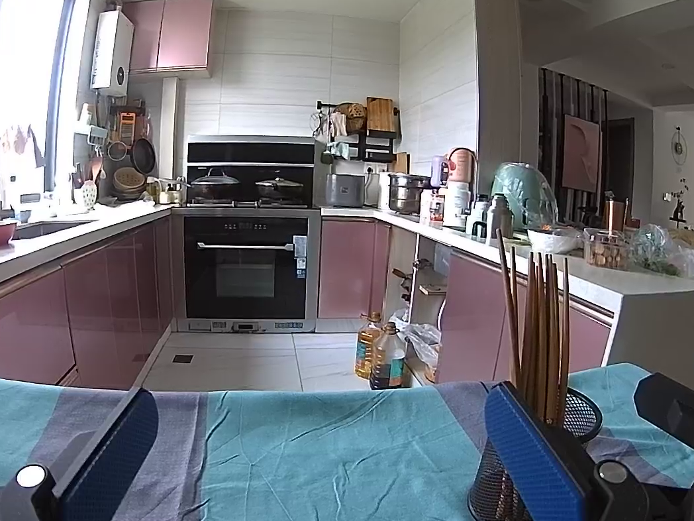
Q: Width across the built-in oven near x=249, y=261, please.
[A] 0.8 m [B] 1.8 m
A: [A] 0.8 m
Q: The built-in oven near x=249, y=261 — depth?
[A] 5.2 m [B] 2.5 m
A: [B] 2.5 m
